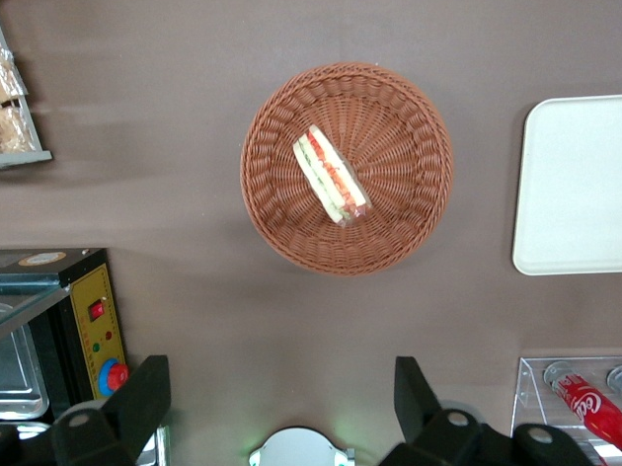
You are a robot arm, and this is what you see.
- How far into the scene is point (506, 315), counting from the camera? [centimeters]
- around 63.4 centimeters
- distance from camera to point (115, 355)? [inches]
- around 25.4 inches
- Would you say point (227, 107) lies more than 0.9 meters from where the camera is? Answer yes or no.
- no
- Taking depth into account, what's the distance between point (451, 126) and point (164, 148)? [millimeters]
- around 431 millimeters
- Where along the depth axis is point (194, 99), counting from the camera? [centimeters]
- around 56.5 centimeters
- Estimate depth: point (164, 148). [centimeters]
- around 58.7 centimeters
